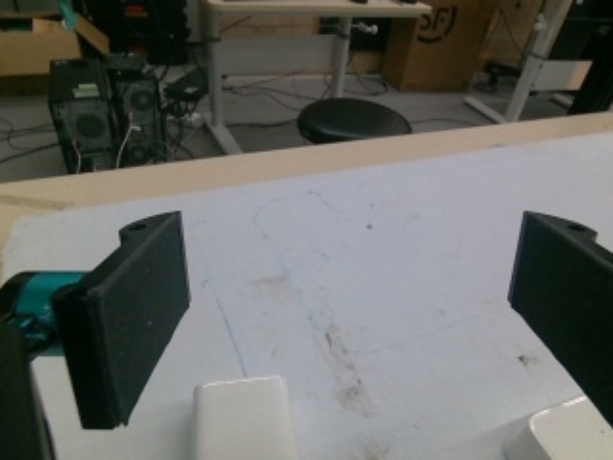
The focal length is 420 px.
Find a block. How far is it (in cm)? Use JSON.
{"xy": [246, 420], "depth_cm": 19.3}
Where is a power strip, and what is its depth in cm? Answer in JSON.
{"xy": [579, 437], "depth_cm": 20.0}
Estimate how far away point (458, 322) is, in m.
0.292
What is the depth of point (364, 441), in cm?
21.9
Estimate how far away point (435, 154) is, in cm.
51.9
